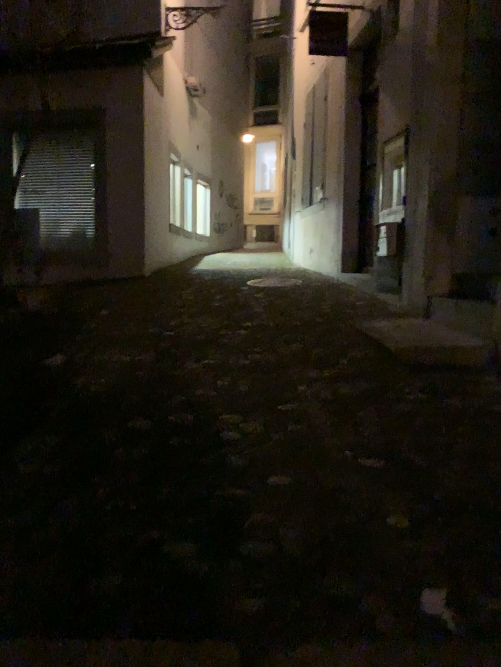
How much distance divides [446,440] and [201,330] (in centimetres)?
211

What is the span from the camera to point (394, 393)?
2.99 metres

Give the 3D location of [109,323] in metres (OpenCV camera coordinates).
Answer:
(-1.10, -0.02, 4.36)

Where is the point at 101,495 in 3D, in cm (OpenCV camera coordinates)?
(-54, 61, 200)

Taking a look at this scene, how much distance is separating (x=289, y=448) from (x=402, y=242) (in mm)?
3073

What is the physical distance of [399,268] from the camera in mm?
4973

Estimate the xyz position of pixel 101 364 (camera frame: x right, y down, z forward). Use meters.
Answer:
(-0.88, 0.23, 3.28)

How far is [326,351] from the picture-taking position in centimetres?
365

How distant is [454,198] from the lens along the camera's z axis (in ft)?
14.7

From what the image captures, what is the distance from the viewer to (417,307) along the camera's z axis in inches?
183

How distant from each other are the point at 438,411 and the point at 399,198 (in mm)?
2728

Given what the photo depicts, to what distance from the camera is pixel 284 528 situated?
6.16ft

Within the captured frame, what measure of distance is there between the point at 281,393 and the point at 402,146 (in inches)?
115

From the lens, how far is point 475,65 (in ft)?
14.2

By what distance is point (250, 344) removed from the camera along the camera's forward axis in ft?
12.5

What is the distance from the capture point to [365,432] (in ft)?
8.41
